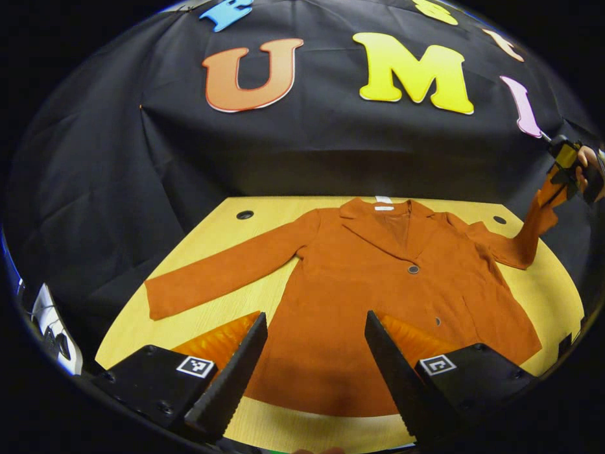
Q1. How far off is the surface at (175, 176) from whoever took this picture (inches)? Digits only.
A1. 24.2

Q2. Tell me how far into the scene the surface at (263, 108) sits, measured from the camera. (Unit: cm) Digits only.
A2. 46.3

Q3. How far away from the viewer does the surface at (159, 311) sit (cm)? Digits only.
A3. 27.6

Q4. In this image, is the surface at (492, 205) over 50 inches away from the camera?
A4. no

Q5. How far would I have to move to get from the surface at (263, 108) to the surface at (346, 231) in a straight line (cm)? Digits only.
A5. 42.4

